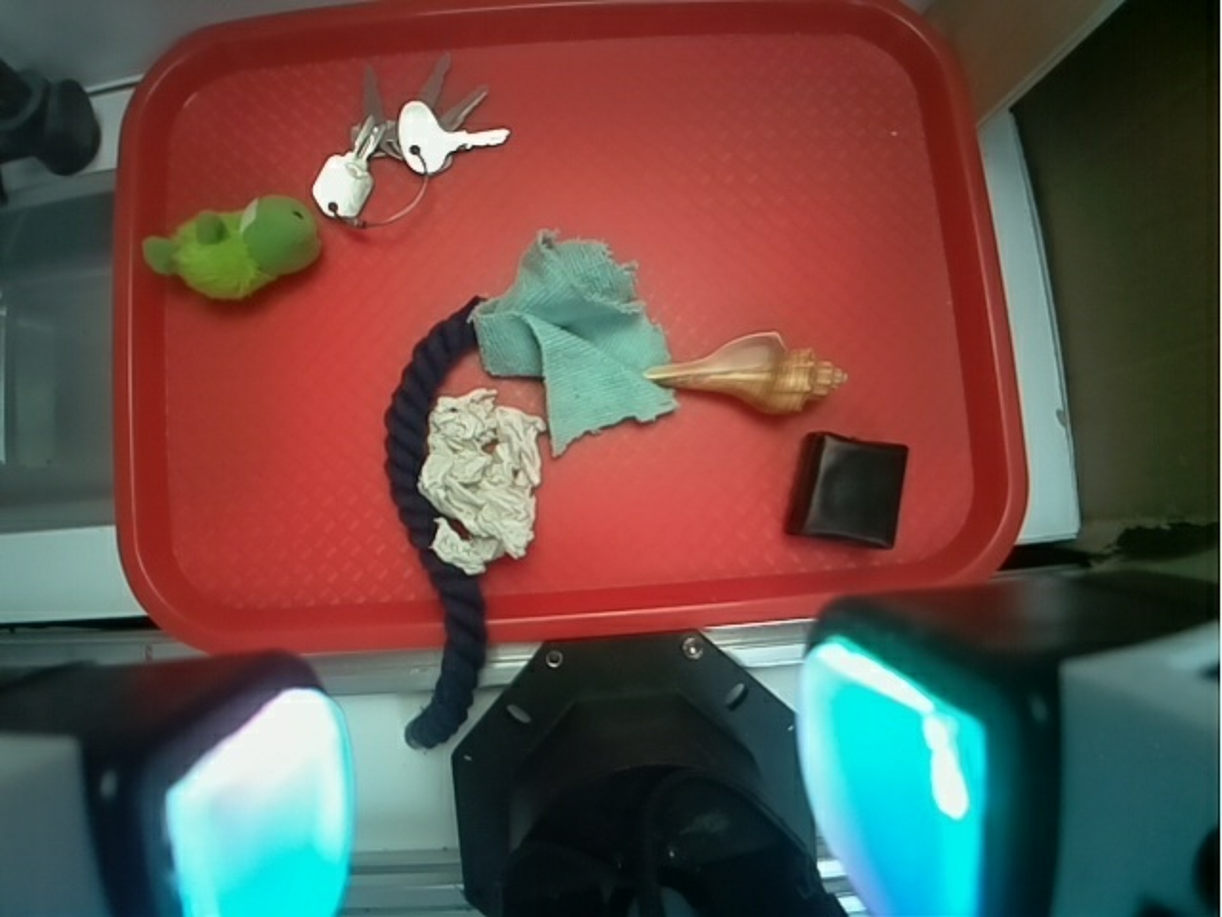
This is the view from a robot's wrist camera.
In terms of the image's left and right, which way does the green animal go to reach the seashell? Right
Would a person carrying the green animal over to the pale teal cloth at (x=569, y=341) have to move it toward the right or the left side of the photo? Right
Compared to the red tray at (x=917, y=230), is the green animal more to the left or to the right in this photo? Left
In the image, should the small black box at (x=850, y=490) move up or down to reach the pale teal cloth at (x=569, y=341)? Up
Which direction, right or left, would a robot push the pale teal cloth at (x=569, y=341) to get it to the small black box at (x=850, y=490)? Right
